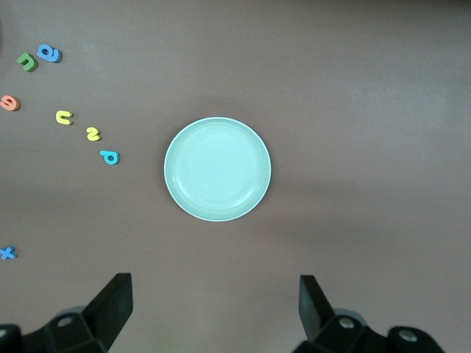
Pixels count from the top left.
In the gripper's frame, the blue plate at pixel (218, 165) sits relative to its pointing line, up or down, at 0.038 m up.
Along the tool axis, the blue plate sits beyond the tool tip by 0.391 m.
